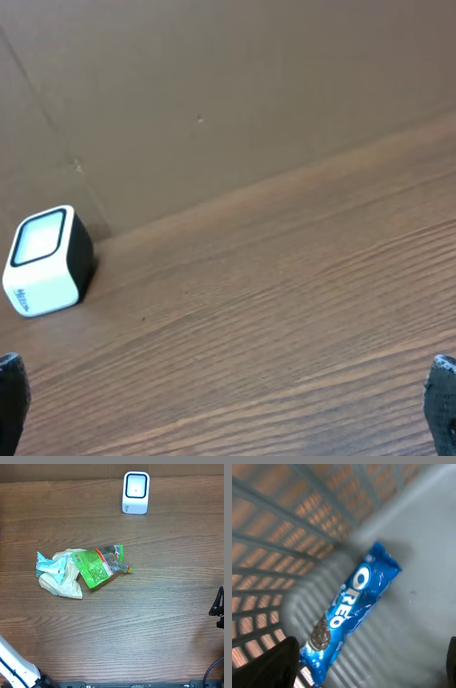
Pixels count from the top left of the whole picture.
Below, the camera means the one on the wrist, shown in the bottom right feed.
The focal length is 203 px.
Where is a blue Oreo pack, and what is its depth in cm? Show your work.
Position in the image: (351, 607)
Edge pixels: (309, 667), (387, 553)
Apparent size = √((387 - 309)² + (667 - 553)²) = 138 px
Real size ≈ 18.2 cm
Depth = focal length × real size / apparent size = 203 × 18.2 / 138 = 26.8 cm
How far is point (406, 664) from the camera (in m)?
0.28
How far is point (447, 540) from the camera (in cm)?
26.5
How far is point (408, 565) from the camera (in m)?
0.28
